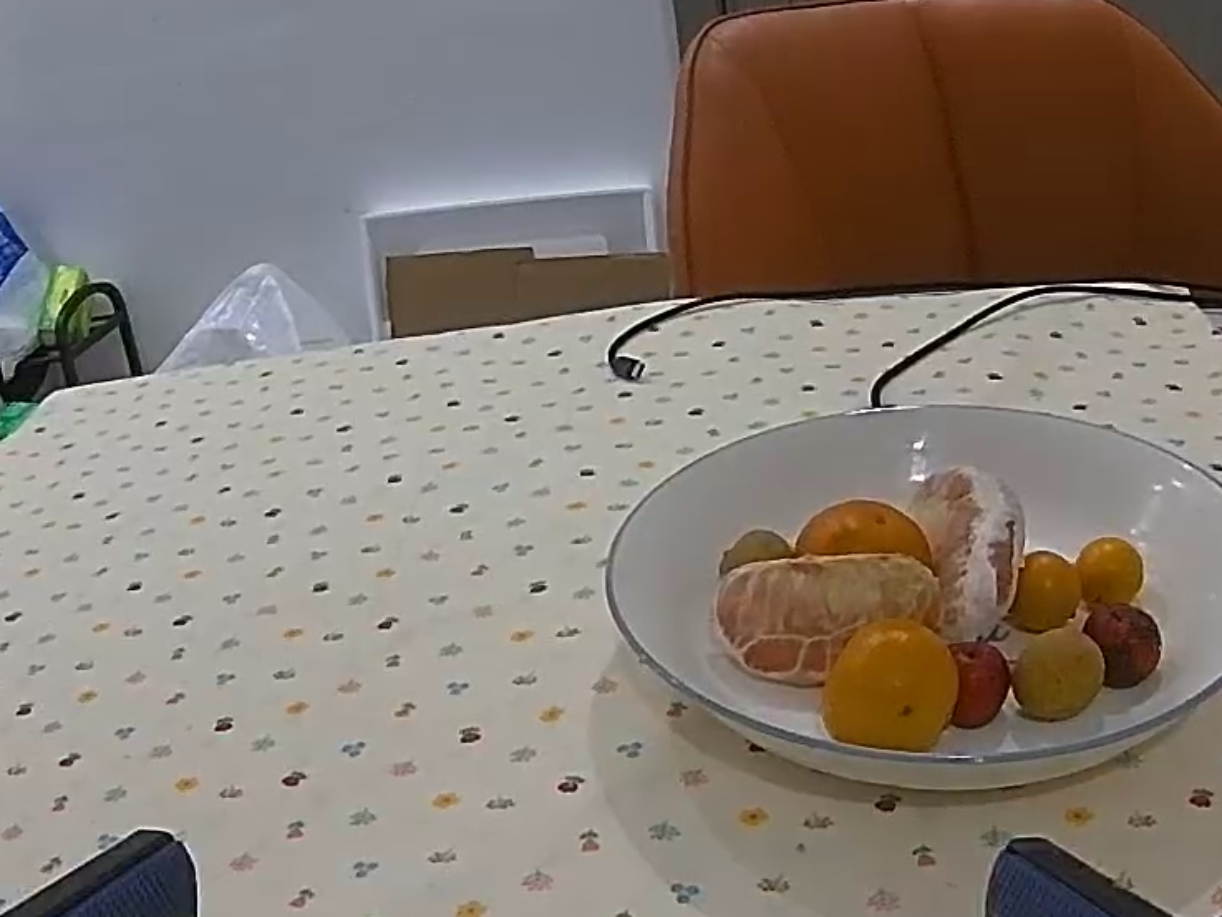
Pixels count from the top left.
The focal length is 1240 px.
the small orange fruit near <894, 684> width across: 3.4 centimetres
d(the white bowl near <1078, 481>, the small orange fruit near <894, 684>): 15.1 centimetres
